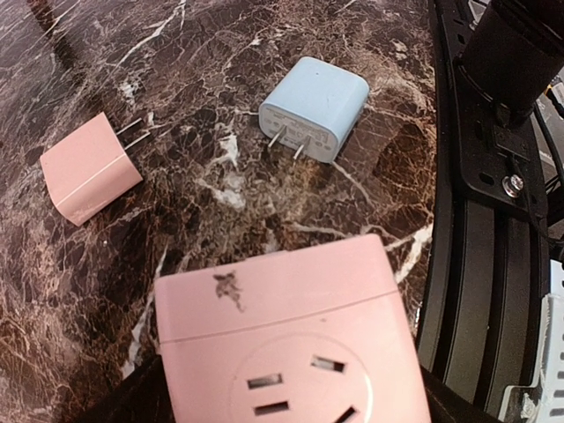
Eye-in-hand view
wrist frame vert delta from the gripper's centerline to the pink adapter:
37 mm up
the pink adapter depth:
65 mm
